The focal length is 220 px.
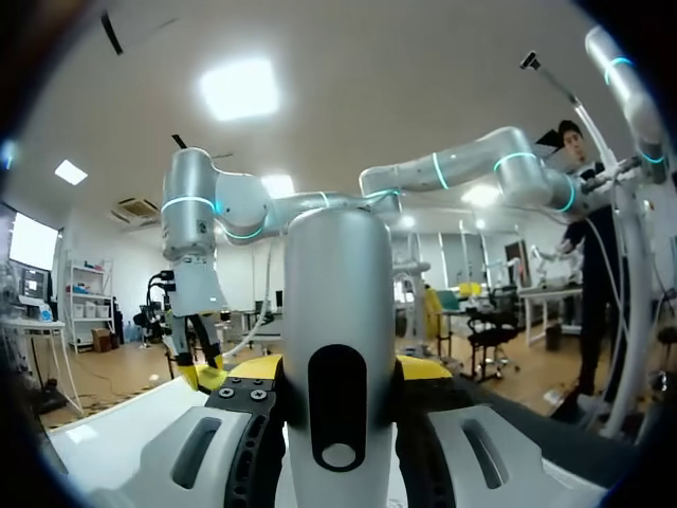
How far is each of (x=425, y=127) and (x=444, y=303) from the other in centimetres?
194.3

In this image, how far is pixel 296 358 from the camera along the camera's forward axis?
0.258ft

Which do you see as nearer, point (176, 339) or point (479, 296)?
point (176, 339)

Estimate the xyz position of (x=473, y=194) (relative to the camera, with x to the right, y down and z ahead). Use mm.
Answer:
(2477, -1297, 3639)

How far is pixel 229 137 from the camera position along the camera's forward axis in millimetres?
1899

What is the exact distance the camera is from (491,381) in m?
1.641

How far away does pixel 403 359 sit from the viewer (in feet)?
0.309

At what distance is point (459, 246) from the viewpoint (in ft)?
16.324

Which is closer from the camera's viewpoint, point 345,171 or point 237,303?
point 345,171

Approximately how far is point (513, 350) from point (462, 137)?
112.24 inches

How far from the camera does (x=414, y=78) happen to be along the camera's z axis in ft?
4.537

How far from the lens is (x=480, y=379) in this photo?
1.763m

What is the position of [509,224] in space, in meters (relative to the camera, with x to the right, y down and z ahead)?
(4.010, -0.899, 4.303)

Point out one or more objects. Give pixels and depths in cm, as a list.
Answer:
- probe (339, 307): 8.0 cm
- eraser (208, 375): 28.0 cm

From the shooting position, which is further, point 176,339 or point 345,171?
point 345,171

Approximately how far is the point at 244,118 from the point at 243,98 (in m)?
0.330

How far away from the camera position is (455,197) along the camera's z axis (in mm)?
3794

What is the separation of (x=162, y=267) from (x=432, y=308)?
5573mm
